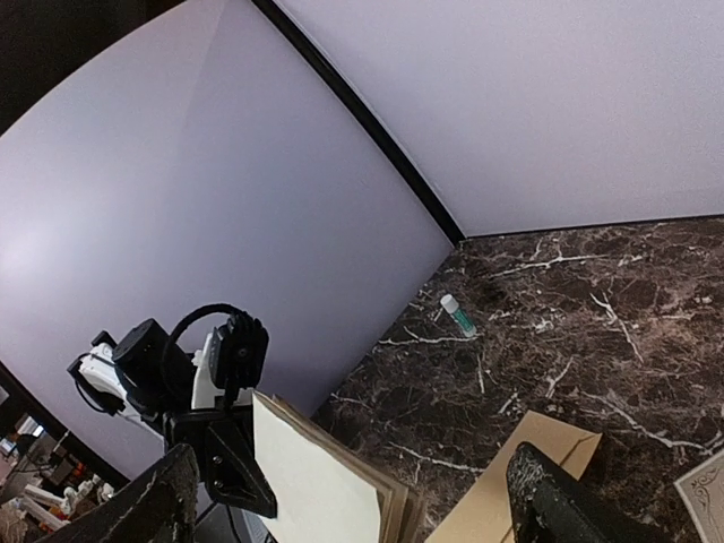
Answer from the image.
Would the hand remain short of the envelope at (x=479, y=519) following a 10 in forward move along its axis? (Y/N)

N

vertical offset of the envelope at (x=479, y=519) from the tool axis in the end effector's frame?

13.2 in down

